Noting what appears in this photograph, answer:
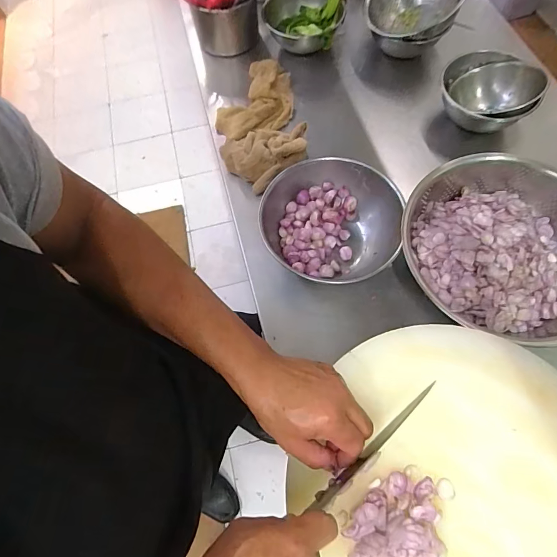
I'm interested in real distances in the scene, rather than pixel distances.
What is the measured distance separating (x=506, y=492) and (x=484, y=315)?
9.28 inches

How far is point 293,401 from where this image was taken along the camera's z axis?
36.1cm

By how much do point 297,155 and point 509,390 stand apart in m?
0.482

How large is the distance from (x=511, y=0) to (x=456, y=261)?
8.052ft

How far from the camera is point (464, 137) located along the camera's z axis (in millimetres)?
754

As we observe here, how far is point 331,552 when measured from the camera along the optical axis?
38.3 centimetres

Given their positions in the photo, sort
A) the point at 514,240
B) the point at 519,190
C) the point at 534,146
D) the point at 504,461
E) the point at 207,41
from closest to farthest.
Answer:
the point at 504,461, the point at 514,240, the point at 519,190, the point at 534,146, the point at 207,41

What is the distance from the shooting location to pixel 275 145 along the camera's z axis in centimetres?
65.8

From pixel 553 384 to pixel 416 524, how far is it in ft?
0.725

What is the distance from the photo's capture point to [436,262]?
55.6 cm

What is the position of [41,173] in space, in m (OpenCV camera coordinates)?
(-0.190, -0.084, 0.301)

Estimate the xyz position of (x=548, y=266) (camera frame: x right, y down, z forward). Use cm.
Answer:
(39.7, -1.7, 55.3)

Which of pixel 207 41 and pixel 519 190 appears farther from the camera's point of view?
pixel 207 41

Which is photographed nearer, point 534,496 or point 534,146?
point 534,496

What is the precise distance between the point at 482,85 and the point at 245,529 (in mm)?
826

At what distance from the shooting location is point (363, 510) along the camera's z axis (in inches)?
15.12

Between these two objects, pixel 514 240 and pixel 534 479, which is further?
pixel 514 240

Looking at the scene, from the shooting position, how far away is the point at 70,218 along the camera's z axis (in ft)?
1.193

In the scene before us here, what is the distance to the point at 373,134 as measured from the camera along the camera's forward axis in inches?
32.66

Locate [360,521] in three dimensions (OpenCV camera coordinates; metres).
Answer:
(0.083, 0.247, 0.382)

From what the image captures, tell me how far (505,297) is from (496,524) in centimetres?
28.9

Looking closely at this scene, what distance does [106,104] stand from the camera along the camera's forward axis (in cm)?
236.6

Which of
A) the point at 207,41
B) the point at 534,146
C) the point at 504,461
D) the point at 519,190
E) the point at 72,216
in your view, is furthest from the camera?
the point at 207,41
